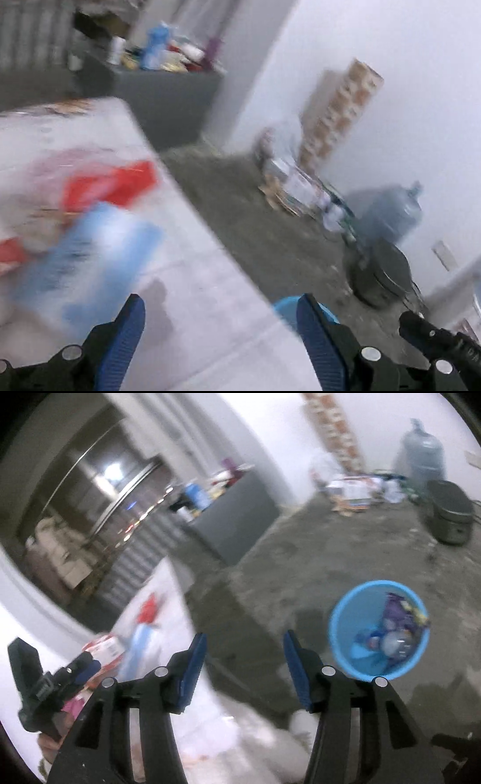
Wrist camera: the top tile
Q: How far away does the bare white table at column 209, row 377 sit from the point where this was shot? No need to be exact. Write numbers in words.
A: Sixteen centimetres.
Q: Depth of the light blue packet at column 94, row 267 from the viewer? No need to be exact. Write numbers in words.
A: Seventeen centimetres.
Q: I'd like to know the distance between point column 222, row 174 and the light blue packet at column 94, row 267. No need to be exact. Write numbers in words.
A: One hundred six centimetres.
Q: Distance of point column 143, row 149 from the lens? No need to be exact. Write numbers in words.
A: Thirty-three centimetres.
